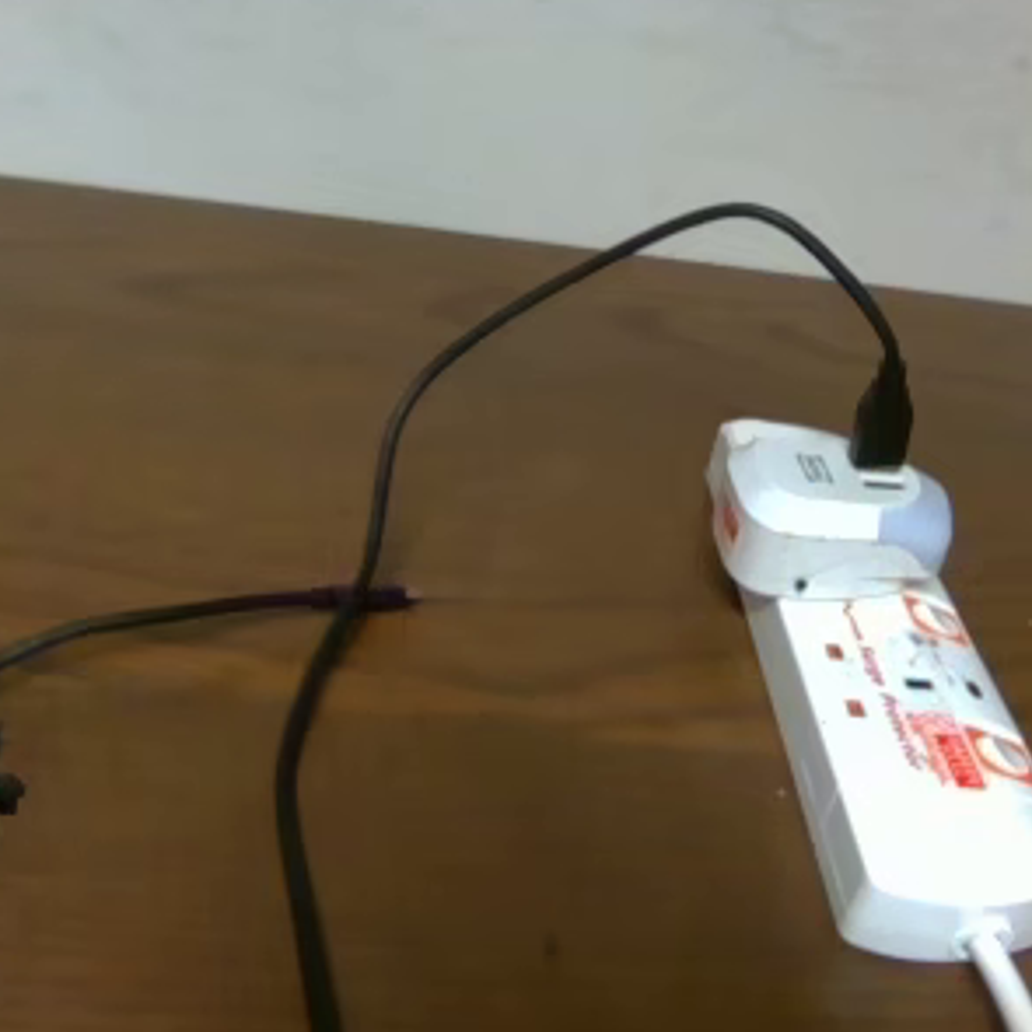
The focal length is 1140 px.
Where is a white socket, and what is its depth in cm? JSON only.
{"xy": [904, 725], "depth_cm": 29.7}
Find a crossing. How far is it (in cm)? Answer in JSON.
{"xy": [358, 599], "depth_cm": 34.8}
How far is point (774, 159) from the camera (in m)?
0.577
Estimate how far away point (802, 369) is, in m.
0.518
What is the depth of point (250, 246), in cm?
55.2
